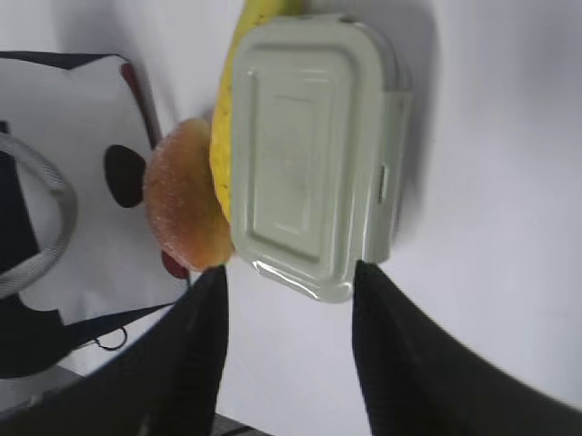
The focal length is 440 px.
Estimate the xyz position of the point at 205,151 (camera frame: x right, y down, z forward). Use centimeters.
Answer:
(-6.5, -3.7, 33.0)

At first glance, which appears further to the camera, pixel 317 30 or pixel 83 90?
pixel 83 90

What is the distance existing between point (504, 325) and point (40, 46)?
577 millimetres

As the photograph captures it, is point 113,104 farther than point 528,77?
Yes

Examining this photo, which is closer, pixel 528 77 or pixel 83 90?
pixel 528 77

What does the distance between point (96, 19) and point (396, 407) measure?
484 mm

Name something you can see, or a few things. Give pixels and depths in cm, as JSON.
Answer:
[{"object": "lunch box", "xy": [309, 154], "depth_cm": 23.1}, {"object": "banana", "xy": [222, 142], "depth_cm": 30.6}]

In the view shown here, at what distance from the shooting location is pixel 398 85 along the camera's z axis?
0.212 meters

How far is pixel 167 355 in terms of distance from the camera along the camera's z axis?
0.077 metres

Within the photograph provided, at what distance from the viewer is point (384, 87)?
0.205m

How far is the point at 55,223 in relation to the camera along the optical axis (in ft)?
1.047

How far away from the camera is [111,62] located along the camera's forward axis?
0.413m

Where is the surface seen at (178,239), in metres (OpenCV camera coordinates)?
(-0.083, 0.028, 0.325)

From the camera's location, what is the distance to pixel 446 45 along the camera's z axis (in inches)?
9.34

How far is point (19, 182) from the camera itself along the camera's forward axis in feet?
1.035

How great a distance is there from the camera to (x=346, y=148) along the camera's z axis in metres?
0.216

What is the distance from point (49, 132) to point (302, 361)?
26.4 cm

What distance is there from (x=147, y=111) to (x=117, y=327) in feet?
0.650
